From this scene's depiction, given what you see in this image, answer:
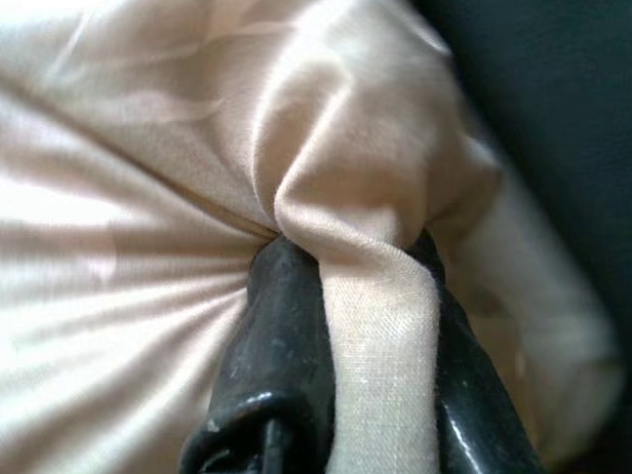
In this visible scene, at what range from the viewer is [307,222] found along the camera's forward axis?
6.2cm

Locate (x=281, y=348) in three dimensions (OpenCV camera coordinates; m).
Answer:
(-0.004, 0.014, 0.051)

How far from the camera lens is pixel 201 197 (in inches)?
3.44

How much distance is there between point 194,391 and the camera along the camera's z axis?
0.08m

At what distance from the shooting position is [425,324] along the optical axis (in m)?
0.06

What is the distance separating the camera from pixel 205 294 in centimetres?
9.0

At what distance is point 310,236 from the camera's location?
0.06 m

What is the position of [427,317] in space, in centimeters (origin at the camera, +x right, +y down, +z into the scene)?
(1.6, 1.1, 5.8)

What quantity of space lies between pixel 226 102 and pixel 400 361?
50 millimetres

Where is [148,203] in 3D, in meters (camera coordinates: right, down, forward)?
(-0.036, -0.007, 0.087)

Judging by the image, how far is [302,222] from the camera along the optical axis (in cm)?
6.2

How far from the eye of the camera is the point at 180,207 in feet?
0.29

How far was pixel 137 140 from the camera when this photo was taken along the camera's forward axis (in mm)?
76
